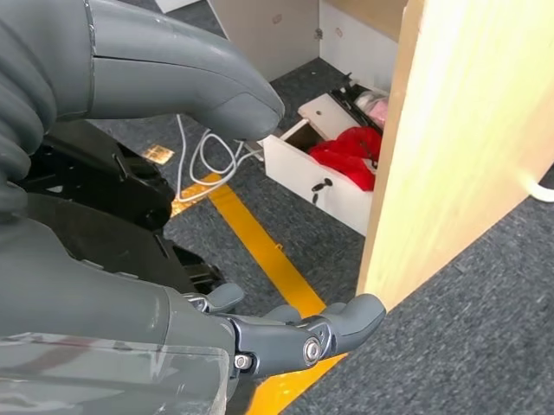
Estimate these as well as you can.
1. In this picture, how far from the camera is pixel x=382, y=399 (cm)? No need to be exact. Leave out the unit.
61
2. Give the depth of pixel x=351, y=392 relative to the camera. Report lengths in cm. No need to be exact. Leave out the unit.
61
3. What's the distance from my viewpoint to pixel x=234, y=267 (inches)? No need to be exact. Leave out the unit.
30
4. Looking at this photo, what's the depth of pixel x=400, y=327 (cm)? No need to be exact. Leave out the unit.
67
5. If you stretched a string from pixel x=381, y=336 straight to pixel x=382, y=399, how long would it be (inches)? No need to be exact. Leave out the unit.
4
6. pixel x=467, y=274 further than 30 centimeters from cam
yes
